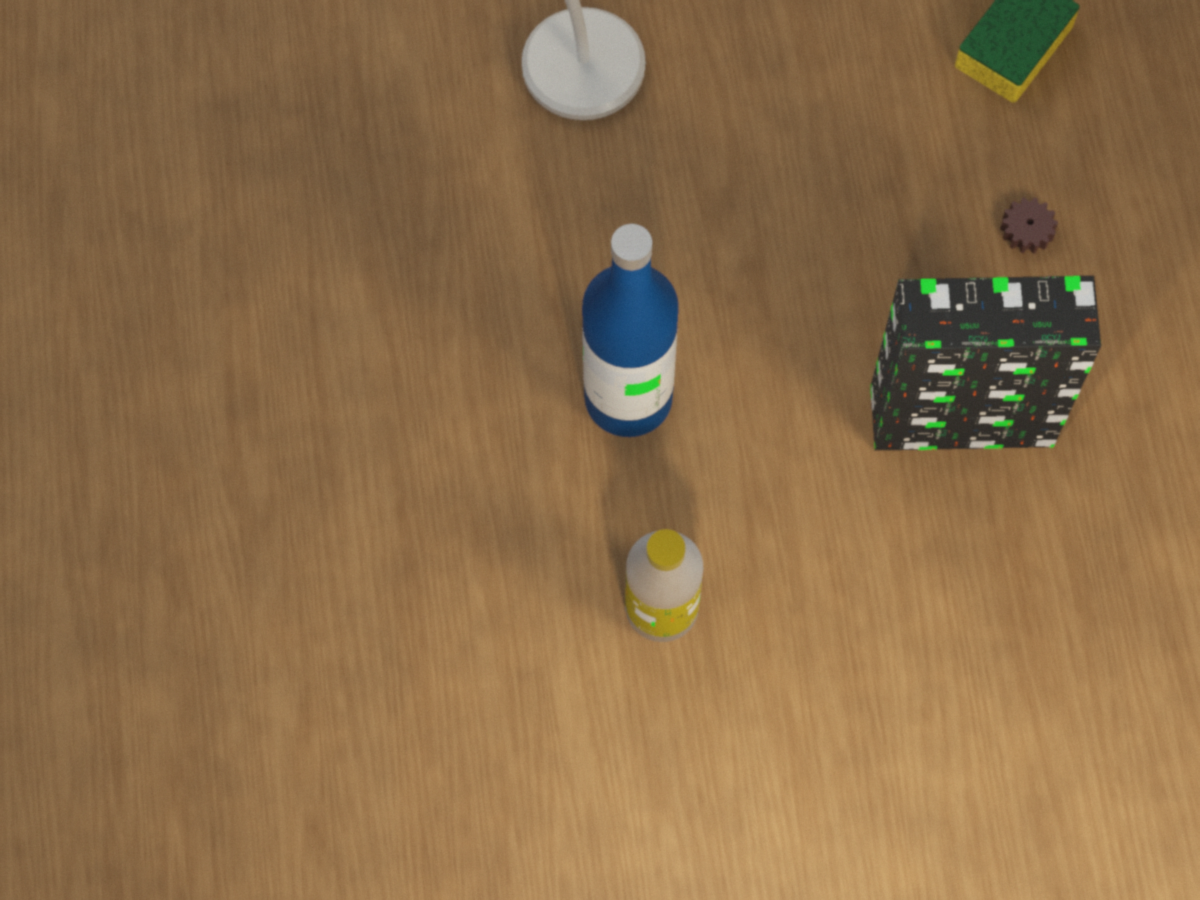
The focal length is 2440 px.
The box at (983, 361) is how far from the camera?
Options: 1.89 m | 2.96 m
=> 1.89 m
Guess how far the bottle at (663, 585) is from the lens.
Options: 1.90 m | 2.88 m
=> 1.90 m
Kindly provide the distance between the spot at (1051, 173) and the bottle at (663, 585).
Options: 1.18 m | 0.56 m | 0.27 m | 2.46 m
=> 0.56 m
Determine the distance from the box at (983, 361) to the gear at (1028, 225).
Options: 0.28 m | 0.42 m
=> 0.28 m
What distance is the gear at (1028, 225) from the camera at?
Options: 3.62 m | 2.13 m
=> 2.13 m
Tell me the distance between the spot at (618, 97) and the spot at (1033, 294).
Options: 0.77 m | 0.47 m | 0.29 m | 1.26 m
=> 0.47 m
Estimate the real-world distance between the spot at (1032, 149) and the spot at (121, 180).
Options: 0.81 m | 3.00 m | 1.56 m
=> 0.81 m
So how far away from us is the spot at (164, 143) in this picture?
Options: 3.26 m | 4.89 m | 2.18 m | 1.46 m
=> 2.18 m
